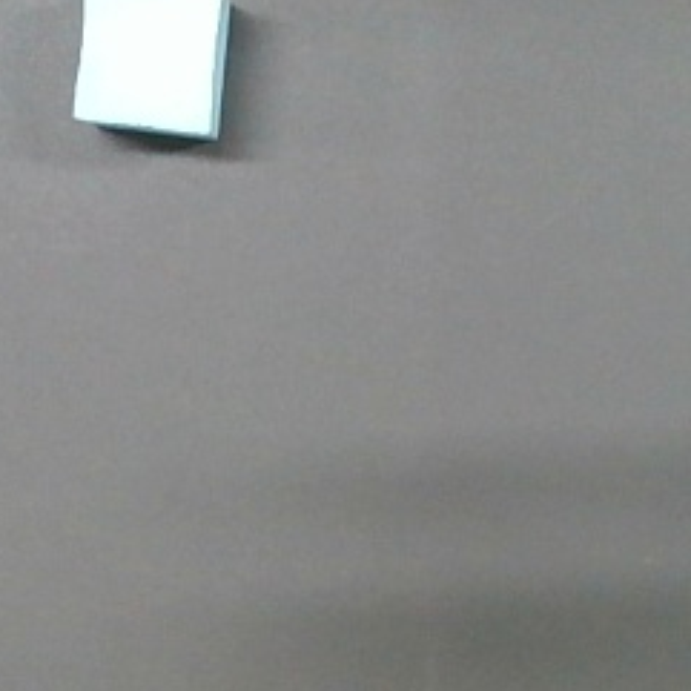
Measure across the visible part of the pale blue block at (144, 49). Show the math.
Physical span: about 5.8 cm
Edge pixels: (83, 44), (223, 57)
Apparent span = sqrt((223 - 83)^2 + (57 - 44)^2) = 141 px
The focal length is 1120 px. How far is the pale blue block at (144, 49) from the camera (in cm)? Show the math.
Depth = focal length * physical span / apparent span = 1120 * 5.8 / 141 = 46.1 cm
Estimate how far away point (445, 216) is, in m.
0.52
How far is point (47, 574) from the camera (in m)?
0.56
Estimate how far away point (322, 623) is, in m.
0.57
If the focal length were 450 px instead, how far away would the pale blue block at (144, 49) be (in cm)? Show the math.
Depth = focal length * physical span / apparent span = 450 * 5.8 / 141 = 18.5 cm
